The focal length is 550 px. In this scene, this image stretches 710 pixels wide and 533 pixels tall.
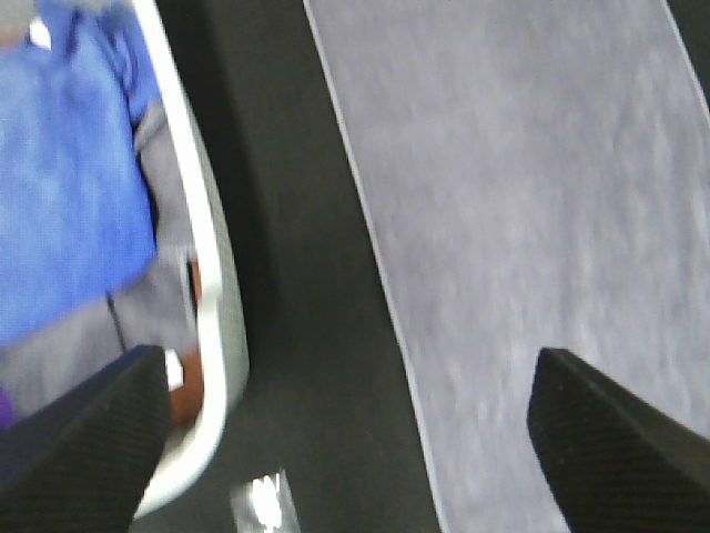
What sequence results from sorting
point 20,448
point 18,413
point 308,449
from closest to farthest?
point 20,448
point 18,413
point 308,449

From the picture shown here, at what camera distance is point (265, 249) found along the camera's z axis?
17.74 inches

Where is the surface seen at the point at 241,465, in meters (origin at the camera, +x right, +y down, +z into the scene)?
(-0.085, 0.170, 0.420)

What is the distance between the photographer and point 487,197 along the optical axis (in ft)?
1.539

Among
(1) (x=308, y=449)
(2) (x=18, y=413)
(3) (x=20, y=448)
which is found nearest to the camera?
(3) (x=20, y=448)

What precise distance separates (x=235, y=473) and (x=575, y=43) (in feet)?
1.526

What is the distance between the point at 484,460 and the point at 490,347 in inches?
3.43

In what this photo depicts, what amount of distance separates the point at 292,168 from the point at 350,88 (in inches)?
3.48

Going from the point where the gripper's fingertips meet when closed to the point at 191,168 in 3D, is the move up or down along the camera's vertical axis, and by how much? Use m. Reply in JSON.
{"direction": "up", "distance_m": 0.072}

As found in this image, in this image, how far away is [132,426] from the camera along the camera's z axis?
0.329ft

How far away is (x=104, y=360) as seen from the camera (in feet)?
1.140

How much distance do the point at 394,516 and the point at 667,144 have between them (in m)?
0.389

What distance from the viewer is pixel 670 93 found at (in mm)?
496

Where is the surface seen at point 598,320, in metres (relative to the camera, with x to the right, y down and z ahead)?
(0.203, 0.064, 0.455)

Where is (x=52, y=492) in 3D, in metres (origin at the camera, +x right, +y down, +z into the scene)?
(-0.041, 0.034, 0.075)

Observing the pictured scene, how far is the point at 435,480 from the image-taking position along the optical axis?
42.6 cm

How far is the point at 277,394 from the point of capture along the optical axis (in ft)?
1.414

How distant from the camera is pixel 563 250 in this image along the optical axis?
464 mm

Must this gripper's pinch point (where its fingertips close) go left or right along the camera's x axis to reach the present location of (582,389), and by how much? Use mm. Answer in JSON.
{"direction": "right", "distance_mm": 41}

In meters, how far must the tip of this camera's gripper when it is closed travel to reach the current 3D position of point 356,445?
0.332

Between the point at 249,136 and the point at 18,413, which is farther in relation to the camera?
the point at 249,136

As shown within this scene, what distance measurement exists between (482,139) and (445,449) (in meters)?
0.259

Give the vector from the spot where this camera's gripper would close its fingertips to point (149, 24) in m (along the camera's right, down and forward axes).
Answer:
(-0.117, -0.156, 0.197)

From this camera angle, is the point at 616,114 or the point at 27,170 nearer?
the point at 27,170

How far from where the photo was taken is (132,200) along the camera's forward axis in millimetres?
377

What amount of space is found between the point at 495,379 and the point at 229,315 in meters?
0.225

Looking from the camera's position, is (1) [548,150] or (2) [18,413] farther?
(1) [548,150]
